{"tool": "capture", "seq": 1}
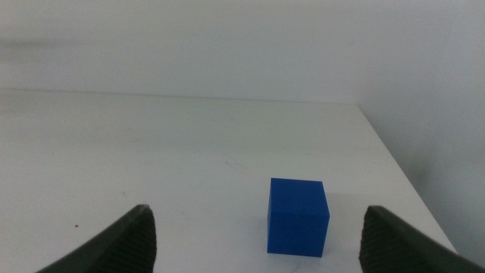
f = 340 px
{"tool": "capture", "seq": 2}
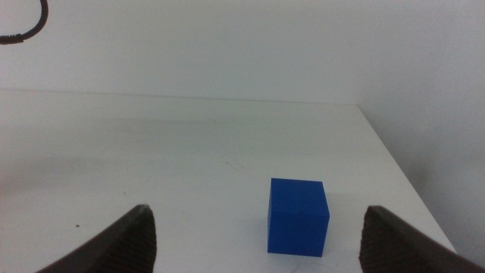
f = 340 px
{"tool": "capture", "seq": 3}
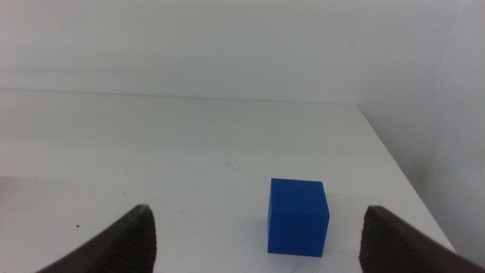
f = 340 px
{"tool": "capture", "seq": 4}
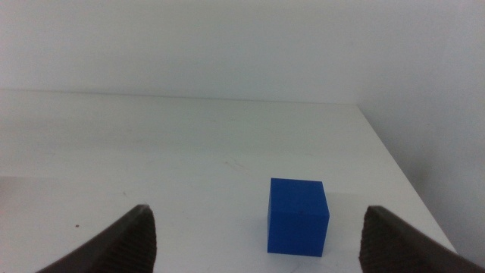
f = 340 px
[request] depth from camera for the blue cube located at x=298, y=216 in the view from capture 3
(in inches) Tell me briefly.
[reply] It's 11.3 in away.
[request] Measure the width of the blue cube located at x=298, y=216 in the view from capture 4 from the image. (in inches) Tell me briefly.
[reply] Around 2.0 in across.
